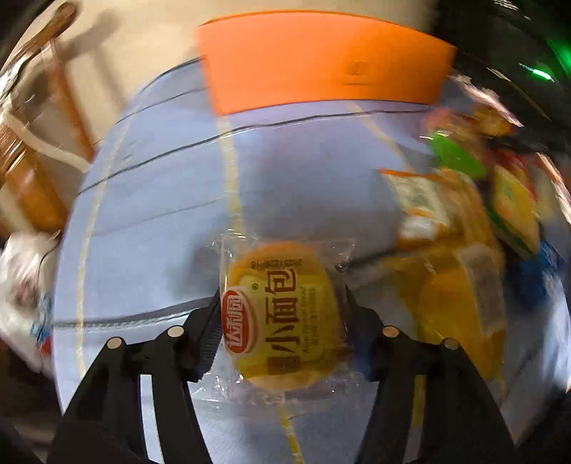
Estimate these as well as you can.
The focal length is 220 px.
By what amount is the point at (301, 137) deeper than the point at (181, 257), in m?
Behind the point at (181, 257), at a greater camera distance, sits the point at (301, 137), by 0.067 m.

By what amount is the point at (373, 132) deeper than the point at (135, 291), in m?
Behind the point at (135, 291), at a greater camera distance, sits the point at (373, 132), by 0.090 m.

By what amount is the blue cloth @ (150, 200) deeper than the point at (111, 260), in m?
Behind the point at (111, 260), at a greater camera distance, sits the blue cloth @ (150, 200), by 0.029 m.

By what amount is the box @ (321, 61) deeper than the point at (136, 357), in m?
Behind the point at (136, 357), at a greater camera distance, sits the box @ (321, 61), by 0.131 m.

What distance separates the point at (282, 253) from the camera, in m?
From the lens, the point at (282, 253) is about 0.109 m away.

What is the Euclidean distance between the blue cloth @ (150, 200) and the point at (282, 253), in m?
The blue cloth @ (150, 200) and the point at (282, 253) sit about 0.156 m from each other.

